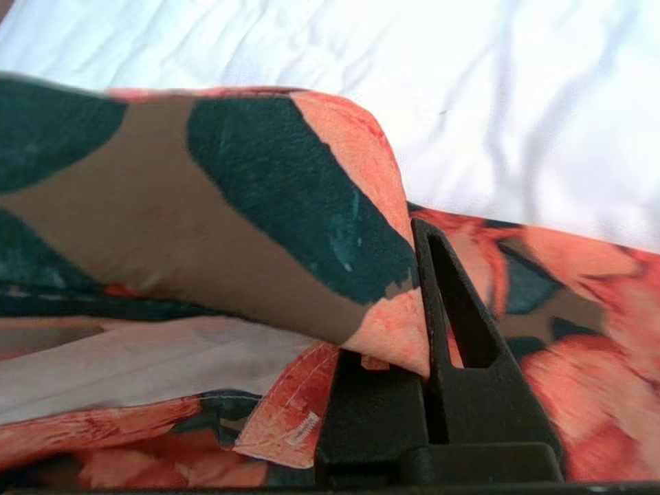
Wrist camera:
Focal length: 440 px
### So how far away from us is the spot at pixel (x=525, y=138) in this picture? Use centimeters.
21.4 cm

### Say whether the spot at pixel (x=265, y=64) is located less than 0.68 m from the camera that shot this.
Yes

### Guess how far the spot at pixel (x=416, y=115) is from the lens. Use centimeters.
25.0 cm

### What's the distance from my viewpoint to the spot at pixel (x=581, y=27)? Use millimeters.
212 mm

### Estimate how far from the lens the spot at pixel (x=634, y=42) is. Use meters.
0.196 m

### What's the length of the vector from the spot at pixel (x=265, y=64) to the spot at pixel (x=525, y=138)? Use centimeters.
20.2 cm

